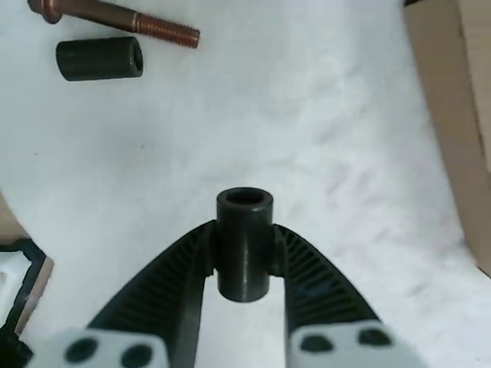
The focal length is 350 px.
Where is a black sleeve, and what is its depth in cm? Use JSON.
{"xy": [243, 244], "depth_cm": 11.9}
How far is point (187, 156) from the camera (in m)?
0.180
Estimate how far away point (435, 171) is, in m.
0.185
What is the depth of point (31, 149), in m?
0.178
